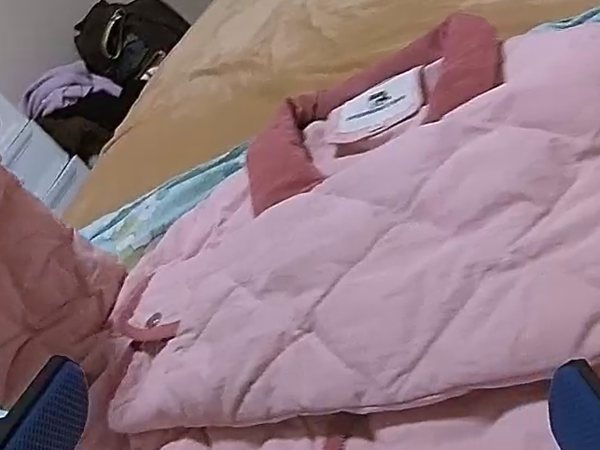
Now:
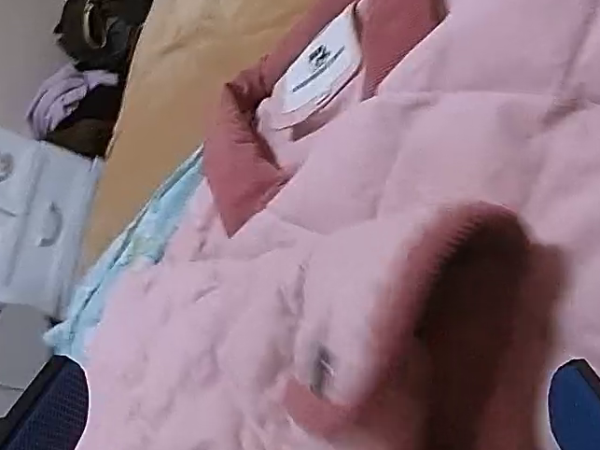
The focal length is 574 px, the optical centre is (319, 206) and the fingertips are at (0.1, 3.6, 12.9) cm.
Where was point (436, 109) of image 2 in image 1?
[491, 134]
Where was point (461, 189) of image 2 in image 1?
[507, 183]
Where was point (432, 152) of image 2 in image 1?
[482, 159]
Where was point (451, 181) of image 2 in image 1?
[497, 178]
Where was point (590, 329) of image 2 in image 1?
[592, 264]
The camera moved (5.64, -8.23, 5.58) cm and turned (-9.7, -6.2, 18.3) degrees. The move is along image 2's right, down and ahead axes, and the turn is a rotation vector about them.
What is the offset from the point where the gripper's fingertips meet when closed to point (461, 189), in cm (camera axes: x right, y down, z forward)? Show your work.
Same point in image 1: (507, 183)
Lens distortion: small
Without the rotation = (507, 183) rotated by (9.7, 6.2, -18.3) degrees = (550, 9)
Parallax in y = 9 - 189 = -180 px
Pixels from centre = 9 - 206 = -197 px
Depth = (focal length × move down - pixels from centre × move ahead) / parallax = (574 × (-8.23) - (-197) × 5.58) / (-180) = (-4724.02 - (-1099.26)) / (-180) = -3624.76 / (-180) = 20.1 cm
Right of the camera = (x - centre x) × depth / focal length = (461 - 319) × 20.1 / 574 = 5.0 cm
Down from the camera = (y - centre y) × depth / focal length = (189 - 206) × 20.1 / 574 = -0.6 cm
Offset = (right, down, depth) - fingertips = (5.0, -0.6, 20.1) - (0.1, 3.6, 12.9) = (4.9, -4.2, 7.2) cm
Would the fingertips close on that exact spot? no
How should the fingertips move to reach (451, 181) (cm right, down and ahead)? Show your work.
Same point in image 1: (497, 178)
Lens distortion: small
Without the rotation = (497, 178) rotated by (9.7, 6.2, -18.3) degrees = (538, 8)
Parallax in y = 8 - 181 = -173 px
Pixels from centre = 8 - 206 = -198 px
Depth = (focal length × move down - pixels from centre × move ahead) / parallax = (574 × (-8.23) - (-198) × 5.58) / (-173) = (-4724.02 - (-1104.84)) / (-173) = -3619.18 / (-173) = 20.9 cm
Right of the camera = (x - centre x) × depth / focal length = (451 - 319) × 20.9 / 574 = 4.8 cm
Down from the camera = (y - centre y) × depth / focal length = (181 - 206) × 20.9 / 574 = -0.9 cm
Offset = (right, down, depth) - fingertips = (4.8, -0.9, 20.9) - (0.1, 3.6, 12.9) = (4.7, -4.5, 8.0) cm
Would the fingertips close on that exact spot? no
